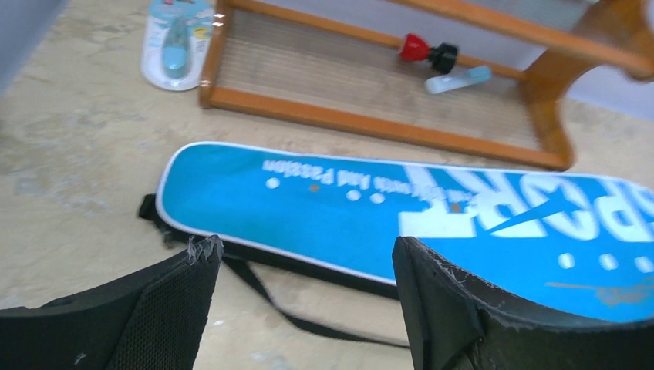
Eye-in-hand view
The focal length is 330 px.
> Identify whichever of the point at (513,234) and the point at (496,157) lies farther from the camera.
the point at (496,157)
> I want the one farther from the camera, the point at (181,299) or the point at (244,202).
the point at (244,202)
> The point at (442,190) — depth?
roughly 35.8 cm
> Estimate the camera's range to the point at (372,225).
roughly 31.4 cm
> From the camera's point of view, is the point at (153,196) more than 50 cm away?
no
